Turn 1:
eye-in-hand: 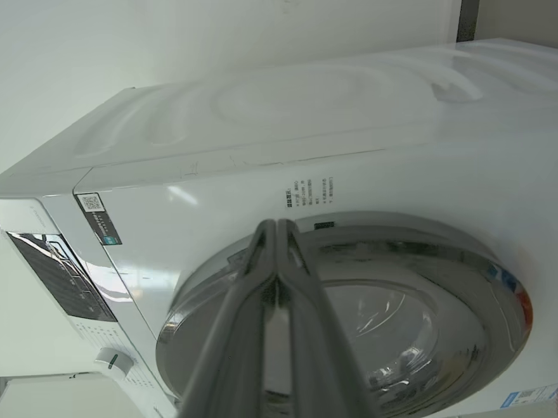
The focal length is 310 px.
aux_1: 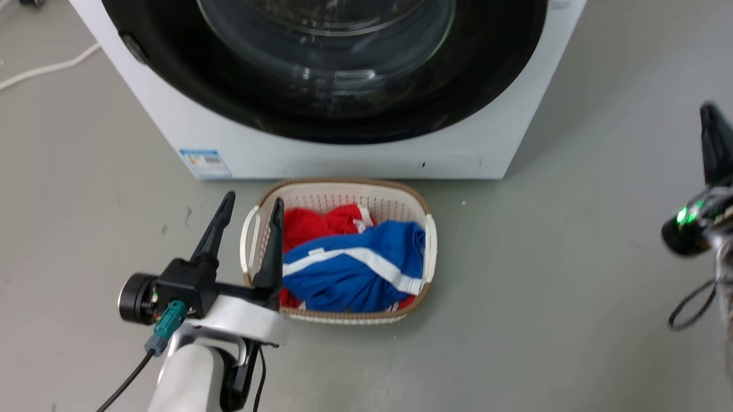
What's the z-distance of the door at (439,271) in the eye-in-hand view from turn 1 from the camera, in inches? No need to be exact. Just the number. 12
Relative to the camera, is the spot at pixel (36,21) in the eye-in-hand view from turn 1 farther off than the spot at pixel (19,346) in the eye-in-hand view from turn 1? no
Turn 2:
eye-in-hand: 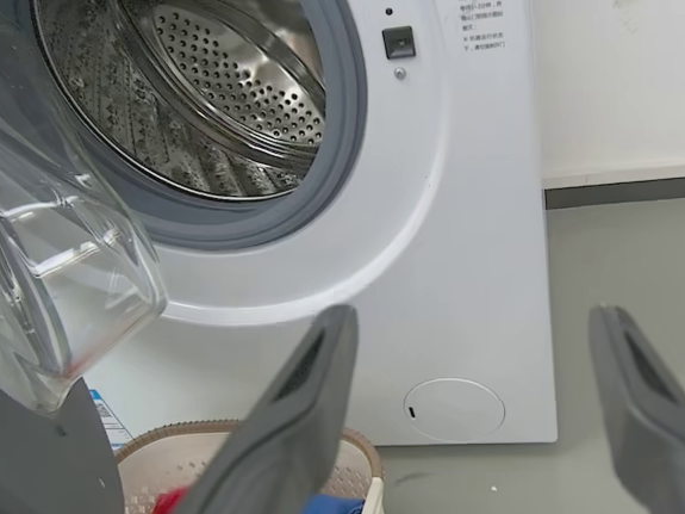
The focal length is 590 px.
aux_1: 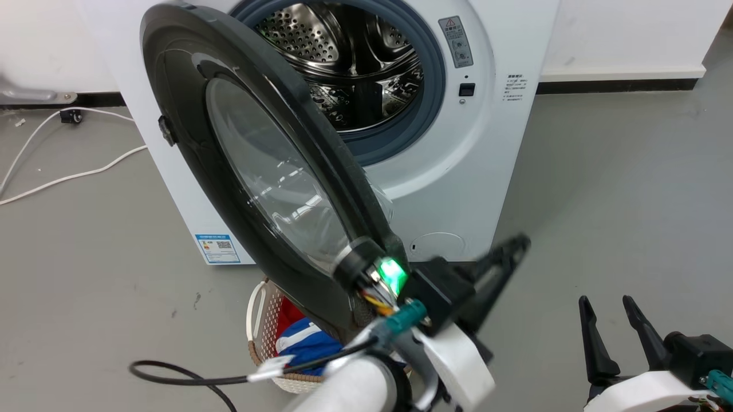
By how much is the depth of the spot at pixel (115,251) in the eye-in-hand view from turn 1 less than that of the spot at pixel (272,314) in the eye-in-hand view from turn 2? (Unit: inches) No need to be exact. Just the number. 11
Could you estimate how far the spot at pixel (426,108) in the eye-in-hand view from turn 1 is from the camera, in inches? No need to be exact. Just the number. 15
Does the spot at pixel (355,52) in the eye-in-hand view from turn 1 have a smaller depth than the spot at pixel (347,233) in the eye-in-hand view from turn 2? no
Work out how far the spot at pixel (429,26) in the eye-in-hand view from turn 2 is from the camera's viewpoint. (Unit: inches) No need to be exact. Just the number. 17
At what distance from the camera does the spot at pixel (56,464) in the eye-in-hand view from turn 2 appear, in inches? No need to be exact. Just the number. 12
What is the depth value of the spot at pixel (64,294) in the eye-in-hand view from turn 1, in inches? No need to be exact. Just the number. 15
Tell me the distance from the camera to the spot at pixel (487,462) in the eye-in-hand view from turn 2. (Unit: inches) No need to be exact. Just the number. 27
